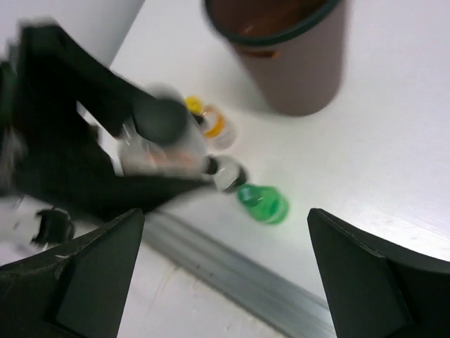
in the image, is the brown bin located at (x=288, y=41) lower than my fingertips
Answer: No.
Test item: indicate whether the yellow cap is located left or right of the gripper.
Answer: Left.
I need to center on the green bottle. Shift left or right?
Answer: Right.
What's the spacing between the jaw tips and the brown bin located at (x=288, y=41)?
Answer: Approximately 25.2 cm.
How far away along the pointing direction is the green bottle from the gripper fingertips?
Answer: Approximately 14.2 cm.
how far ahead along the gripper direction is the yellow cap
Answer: Approximately 31.1 cm.
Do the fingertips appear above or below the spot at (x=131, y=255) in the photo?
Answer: Above.
